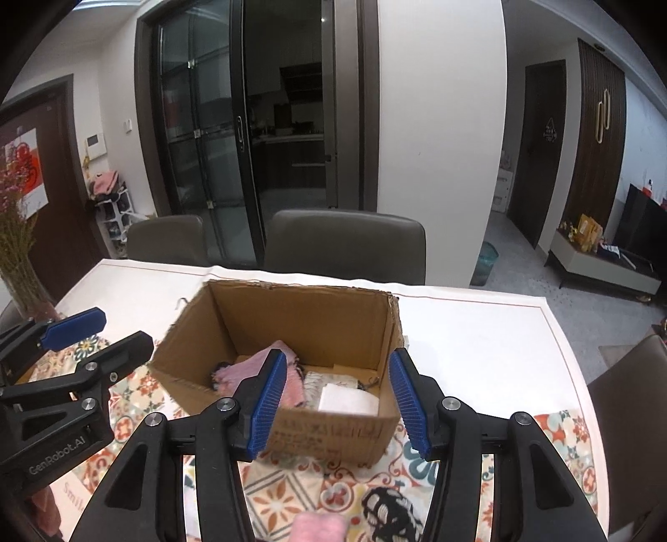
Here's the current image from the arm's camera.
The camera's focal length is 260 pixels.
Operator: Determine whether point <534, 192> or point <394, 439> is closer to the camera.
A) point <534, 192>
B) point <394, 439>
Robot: B) point <394, 439>
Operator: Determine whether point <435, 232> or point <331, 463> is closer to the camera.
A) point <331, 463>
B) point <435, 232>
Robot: A) point <331, 463>
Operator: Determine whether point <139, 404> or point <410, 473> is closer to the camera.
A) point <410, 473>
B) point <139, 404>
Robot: A) point <410, 473>
